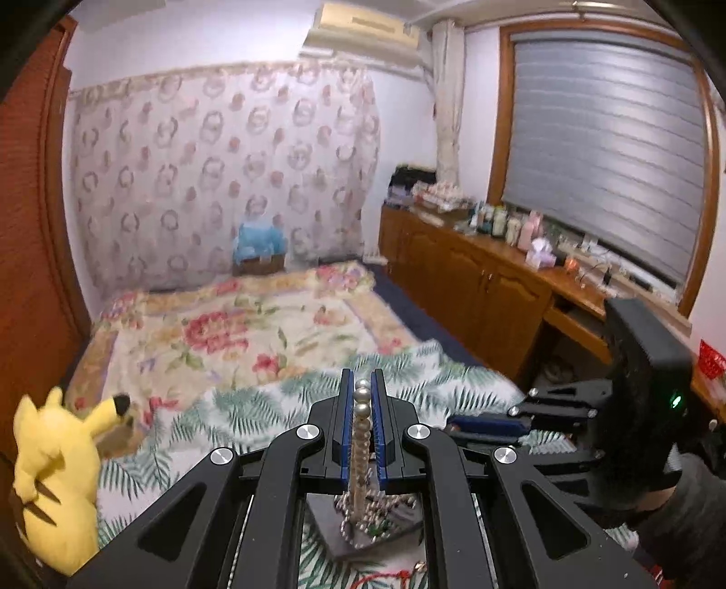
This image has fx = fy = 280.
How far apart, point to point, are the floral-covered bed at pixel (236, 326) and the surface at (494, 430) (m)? 1.018 metres
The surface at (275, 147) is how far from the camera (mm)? 1613 millimetres
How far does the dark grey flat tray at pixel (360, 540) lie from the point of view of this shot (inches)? 8.6 inches
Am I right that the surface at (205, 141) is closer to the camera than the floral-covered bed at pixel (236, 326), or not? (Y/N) N
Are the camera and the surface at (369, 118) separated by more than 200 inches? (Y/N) N
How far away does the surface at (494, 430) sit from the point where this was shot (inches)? 6.6 inches
